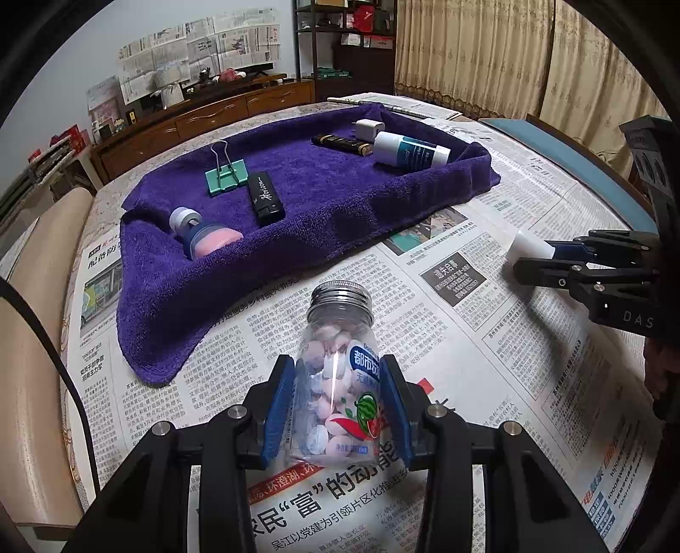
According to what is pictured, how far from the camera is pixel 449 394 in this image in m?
0.117

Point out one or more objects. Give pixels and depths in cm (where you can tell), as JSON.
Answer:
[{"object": "newspaper", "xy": [489, 340], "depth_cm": 13.4}, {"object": "purple towel", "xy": [319, 203]}]

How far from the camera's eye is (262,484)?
93 mm

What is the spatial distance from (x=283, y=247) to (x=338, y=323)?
0.060m

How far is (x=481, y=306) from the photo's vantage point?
148 mm

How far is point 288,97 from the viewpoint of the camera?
1649mm

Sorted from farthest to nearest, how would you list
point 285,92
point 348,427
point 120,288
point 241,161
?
point 285,92
point 241,161
point 120,288
point 348,427

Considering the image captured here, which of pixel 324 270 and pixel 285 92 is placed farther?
pixel 285 92

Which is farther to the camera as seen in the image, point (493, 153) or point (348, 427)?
point (493, 153)

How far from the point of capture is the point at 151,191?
196 mm

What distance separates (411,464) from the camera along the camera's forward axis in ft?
0.207

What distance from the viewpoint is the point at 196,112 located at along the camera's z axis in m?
1.334

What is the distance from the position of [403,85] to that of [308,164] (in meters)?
2.913

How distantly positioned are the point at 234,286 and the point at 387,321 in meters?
0.088

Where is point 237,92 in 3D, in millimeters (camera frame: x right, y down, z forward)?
(-744, -1546, 1427)

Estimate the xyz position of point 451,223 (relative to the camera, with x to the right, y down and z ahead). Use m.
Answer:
(0.096, -0.061, 0.197)

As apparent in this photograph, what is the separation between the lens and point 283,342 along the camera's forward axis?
0.449ft

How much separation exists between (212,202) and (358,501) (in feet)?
0.825
